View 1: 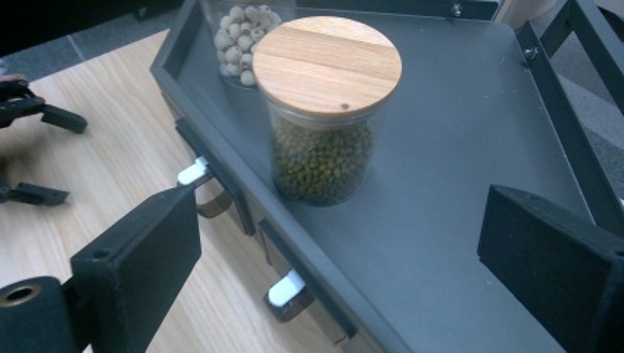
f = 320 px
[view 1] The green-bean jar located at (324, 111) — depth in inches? Close to 5.1 in.
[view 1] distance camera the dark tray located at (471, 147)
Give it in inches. It's roughly 8.7 in from the lens.
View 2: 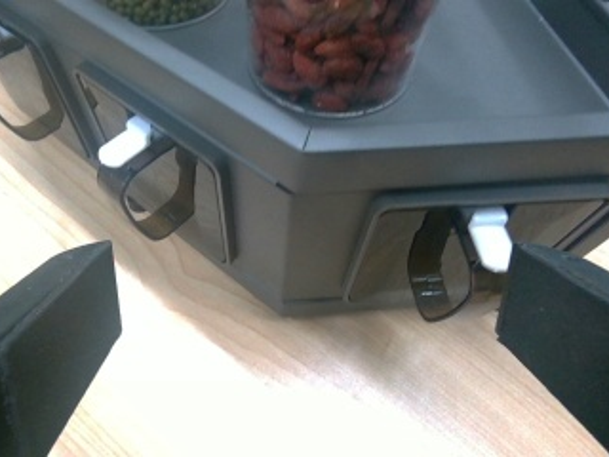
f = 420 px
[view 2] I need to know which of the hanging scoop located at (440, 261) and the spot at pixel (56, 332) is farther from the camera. It's the hanging scoop located at (440, 261).
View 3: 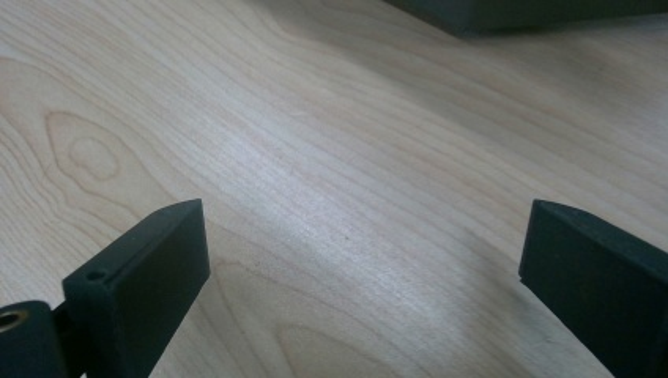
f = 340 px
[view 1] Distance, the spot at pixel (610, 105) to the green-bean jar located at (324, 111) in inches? That's roughly 66.1 in.
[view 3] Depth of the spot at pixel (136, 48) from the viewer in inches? 5.1 in, roughly.
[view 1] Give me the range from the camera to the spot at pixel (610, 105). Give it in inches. Close to 50.3 in.
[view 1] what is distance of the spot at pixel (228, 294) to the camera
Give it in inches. 11.0 in from the camera.
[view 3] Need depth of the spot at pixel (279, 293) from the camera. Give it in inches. Around 3.6 in.
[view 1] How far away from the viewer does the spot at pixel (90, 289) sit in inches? The spot at pixel (90, 289) sits about 2.3 in away.
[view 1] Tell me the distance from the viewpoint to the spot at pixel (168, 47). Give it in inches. The depth is 9.5 in.
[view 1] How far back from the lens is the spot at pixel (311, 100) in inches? I'd say 5.2 in.
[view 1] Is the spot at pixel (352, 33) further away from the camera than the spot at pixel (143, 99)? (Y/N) N
